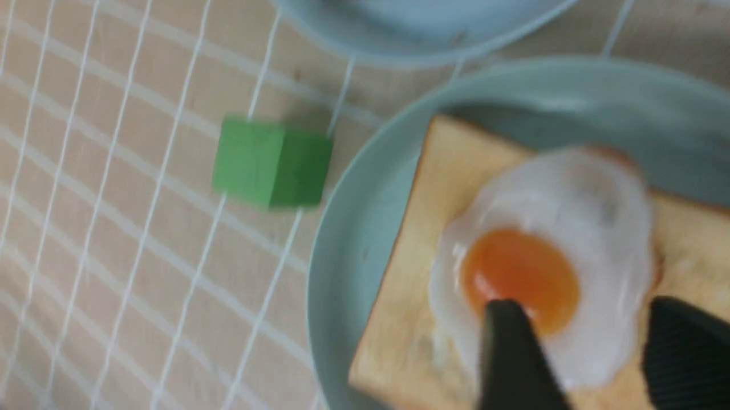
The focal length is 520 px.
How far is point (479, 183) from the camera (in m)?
0.179
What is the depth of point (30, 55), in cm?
35.7
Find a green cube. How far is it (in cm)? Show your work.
Pixel: (272, 157)
Endpoints: (216, 155), (325, 176)
Size in pixels = sqrt((325 - 216)^2 + (176 - 155)^2) = 111 px
True size ≈ 4.8 cm
Depth = focal length * true size / size in pixels = 520 * 4.8 / 111 = 22.5 cm
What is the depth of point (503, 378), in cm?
8.6
